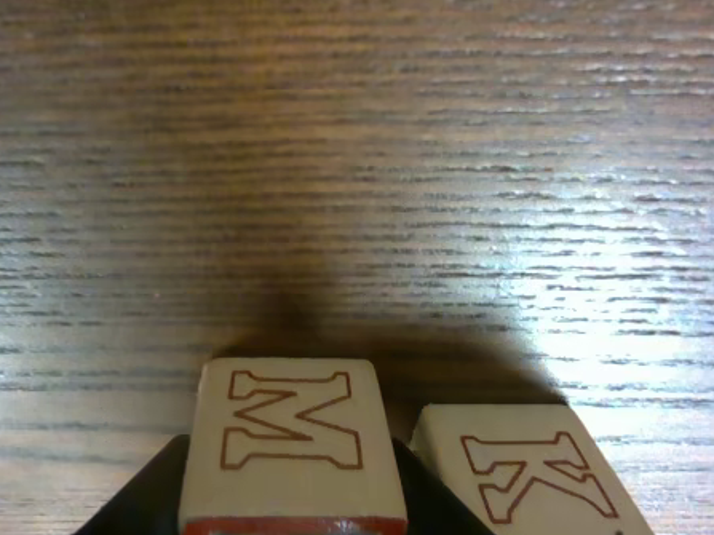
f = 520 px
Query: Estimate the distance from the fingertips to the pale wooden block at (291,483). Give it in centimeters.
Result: 2.8 cm
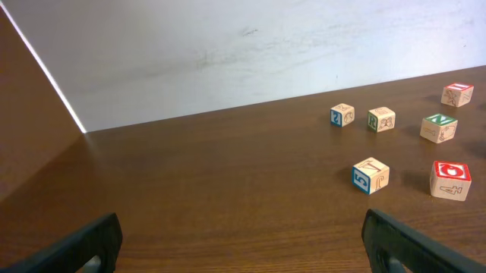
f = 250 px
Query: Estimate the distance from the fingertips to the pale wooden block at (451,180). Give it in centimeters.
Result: 28.4 cm
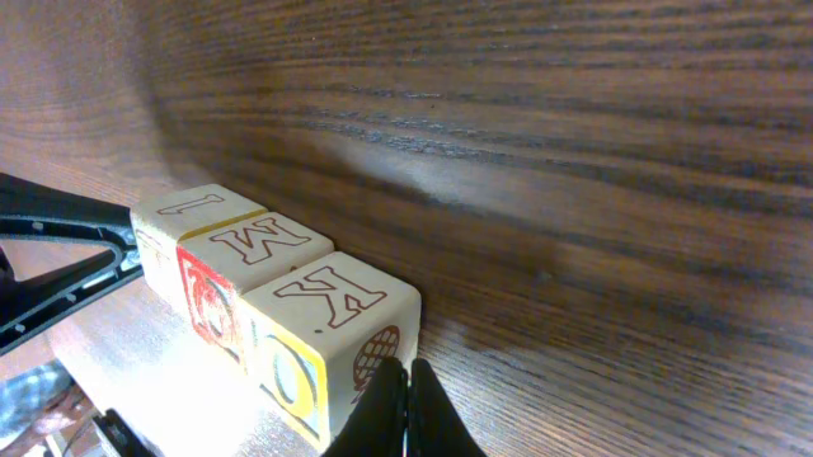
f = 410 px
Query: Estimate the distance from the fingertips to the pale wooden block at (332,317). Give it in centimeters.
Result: 2.2 cm
